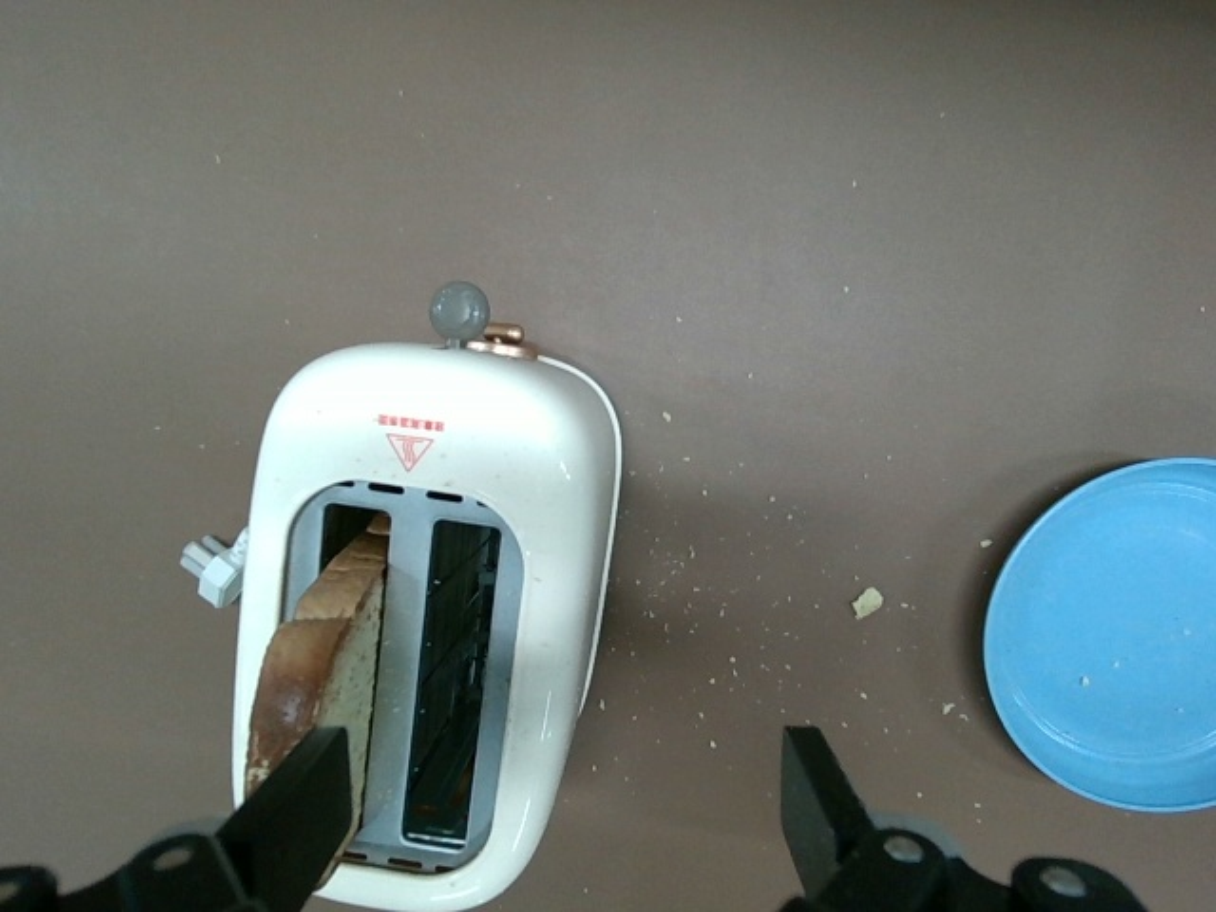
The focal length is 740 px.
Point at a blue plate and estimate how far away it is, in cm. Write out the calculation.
Location: (1110, 637)
Edges: (1099, 477), (1099, 802)
Size in pixels = 802 − 477 = 325 px
True size ≈ 18.6 cm
Distance from the camera = focal length × true size ÷ size in pixels = 740 × 18.6 ÷ 325 = 42.4 cm
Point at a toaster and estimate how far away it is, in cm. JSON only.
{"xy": [540, 496], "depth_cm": 26.4}
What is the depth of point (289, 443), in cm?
26.5
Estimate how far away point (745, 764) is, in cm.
44.2
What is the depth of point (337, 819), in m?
0.143
